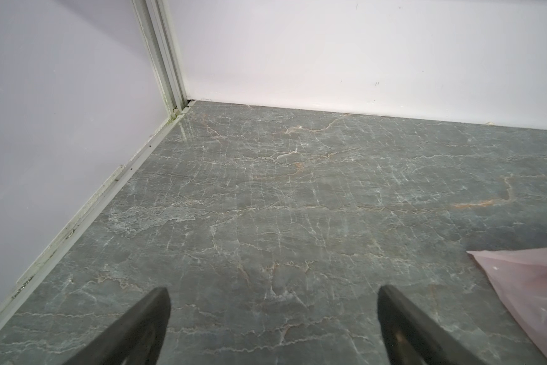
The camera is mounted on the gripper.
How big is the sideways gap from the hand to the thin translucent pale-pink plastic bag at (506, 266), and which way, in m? Best guess: 0.201m right.
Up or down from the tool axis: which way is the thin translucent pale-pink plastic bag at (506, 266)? Move the gripper down.
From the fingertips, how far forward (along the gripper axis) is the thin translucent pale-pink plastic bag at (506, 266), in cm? 6.4cm in the pointing direction.
